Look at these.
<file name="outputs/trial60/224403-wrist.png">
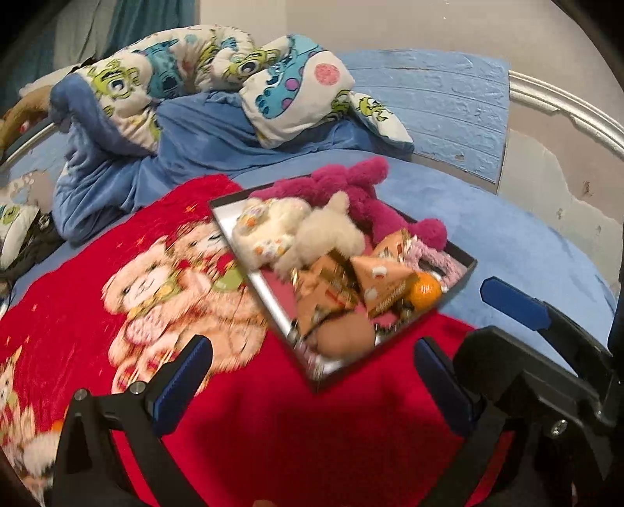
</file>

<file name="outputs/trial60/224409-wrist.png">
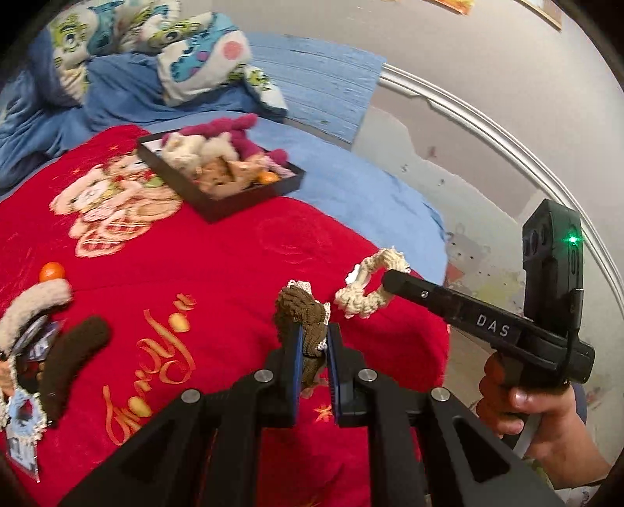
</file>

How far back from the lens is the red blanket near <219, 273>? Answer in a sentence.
I'd estimate 25.2 centimeters.

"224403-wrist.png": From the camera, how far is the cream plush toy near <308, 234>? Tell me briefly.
Roughly 20.6 centimeters from the viewpoint.

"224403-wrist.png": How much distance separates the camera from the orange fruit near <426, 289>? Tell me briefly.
Maybe 18.6 centimeters.

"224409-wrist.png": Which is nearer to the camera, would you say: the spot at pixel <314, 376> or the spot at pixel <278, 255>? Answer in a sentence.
The nearer one is the spot at pixel <314, 376>.

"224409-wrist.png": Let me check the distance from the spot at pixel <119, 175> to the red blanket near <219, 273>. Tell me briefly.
About 32.1 centimeters.

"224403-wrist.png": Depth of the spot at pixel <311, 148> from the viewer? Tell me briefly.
67.6 centimeters or so.

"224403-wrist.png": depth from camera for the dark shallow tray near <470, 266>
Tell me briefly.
20.7 centimeters from the camera.

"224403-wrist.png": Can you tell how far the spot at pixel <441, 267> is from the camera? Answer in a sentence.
It's about 22.5 centimeters away.

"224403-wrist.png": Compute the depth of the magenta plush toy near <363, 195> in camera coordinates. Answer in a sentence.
The camera is 26.8 centimeters from the magenta plush toy near <363, 195>.

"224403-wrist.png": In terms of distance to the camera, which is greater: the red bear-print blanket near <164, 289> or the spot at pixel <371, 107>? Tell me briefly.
The spot at pixel <371, 107>, by depth.

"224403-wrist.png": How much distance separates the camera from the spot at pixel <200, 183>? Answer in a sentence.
Its depth is about 48.9 centimeters.

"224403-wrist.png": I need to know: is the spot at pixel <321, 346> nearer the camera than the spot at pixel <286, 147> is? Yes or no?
yes

